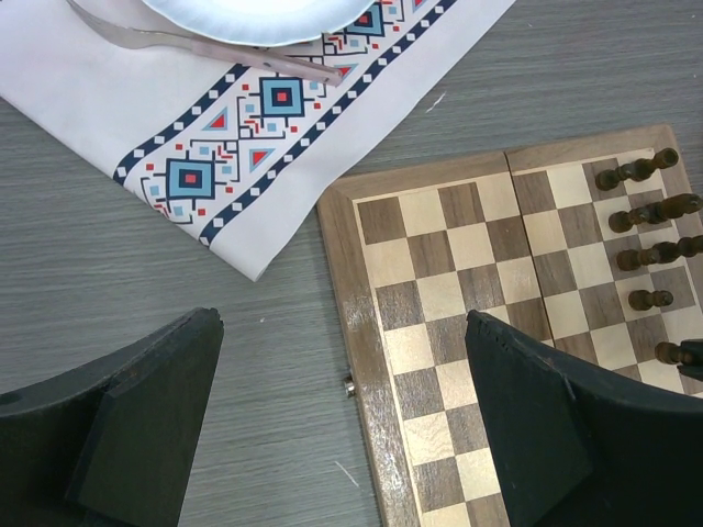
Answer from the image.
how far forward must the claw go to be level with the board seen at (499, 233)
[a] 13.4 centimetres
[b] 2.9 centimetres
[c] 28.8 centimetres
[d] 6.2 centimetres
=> a
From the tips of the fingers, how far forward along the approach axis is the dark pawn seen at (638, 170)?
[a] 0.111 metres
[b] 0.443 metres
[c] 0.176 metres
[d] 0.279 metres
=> c
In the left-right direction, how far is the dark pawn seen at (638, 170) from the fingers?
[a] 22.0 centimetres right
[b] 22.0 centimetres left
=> a
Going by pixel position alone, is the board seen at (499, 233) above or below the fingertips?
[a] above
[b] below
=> a
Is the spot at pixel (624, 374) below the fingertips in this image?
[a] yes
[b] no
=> a
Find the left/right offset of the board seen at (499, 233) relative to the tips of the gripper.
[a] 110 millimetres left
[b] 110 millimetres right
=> b
